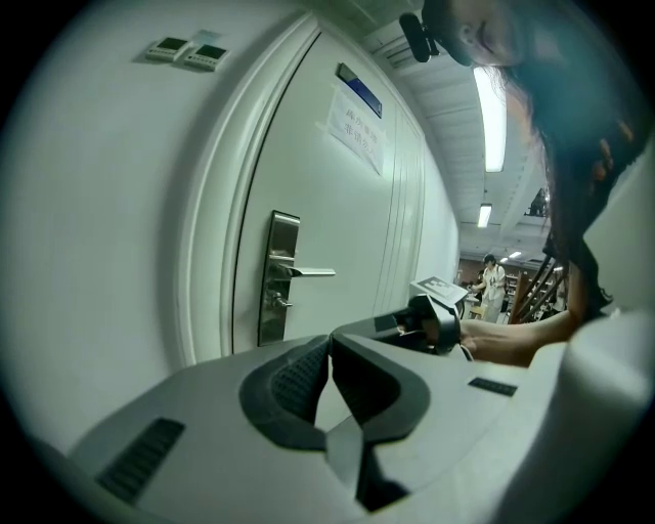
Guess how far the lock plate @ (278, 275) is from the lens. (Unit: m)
0.343

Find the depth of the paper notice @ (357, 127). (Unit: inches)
17.8

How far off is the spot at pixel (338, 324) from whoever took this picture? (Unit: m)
0.528

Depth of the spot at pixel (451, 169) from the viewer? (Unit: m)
1.675

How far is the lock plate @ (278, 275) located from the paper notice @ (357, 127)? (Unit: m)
0.576

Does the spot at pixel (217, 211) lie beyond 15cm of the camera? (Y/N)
Y

